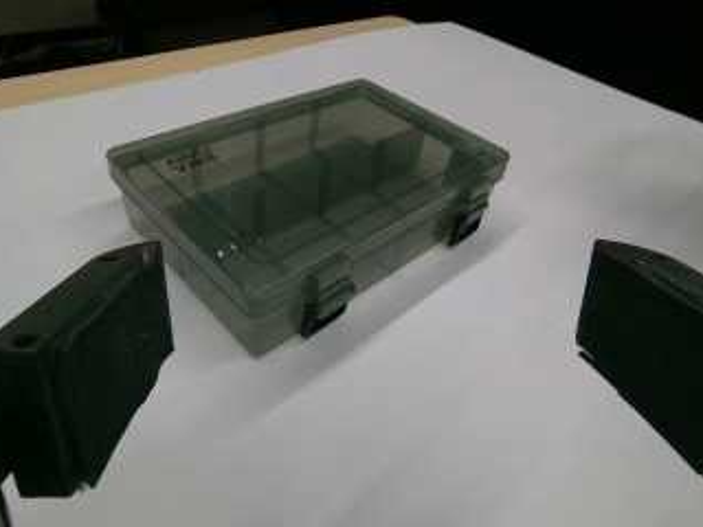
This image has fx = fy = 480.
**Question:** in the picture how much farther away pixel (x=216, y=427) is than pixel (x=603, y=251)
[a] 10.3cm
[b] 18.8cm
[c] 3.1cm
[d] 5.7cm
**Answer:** [a]

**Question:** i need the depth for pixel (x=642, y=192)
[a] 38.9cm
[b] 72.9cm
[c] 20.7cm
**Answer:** [a]

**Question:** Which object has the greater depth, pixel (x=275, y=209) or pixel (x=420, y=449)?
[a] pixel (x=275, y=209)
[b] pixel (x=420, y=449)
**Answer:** [a]

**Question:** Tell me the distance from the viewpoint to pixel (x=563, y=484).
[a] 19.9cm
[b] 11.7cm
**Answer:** [a]

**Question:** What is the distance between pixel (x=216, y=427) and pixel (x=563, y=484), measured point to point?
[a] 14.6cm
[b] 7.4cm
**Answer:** [a]

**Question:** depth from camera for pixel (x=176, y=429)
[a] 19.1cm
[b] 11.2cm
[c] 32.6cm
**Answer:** [a]

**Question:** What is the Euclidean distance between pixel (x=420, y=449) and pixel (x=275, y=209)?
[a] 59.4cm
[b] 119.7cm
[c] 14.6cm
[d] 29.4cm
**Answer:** [c]

